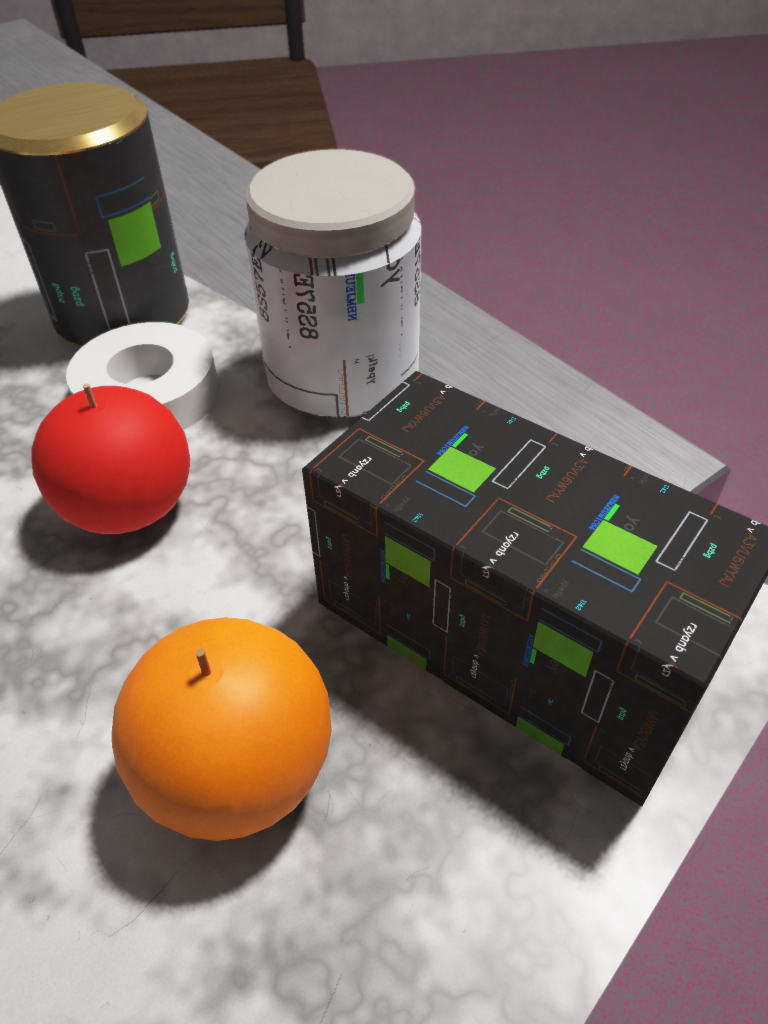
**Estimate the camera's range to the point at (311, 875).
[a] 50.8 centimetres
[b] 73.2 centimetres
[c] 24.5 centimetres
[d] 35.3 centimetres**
[c]

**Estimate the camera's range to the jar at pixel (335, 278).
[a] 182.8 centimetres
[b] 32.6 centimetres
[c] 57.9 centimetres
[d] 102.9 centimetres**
[b]

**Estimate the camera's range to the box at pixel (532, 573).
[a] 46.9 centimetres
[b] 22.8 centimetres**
[b]

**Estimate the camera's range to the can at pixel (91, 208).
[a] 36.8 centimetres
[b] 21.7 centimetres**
[a]

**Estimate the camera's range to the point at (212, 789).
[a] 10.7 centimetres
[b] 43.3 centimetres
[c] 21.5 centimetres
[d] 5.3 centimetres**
[c]

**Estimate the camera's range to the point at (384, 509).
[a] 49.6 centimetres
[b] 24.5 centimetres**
[b]

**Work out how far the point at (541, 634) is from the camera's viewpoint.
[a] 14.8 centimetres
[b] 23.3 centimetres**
[b]

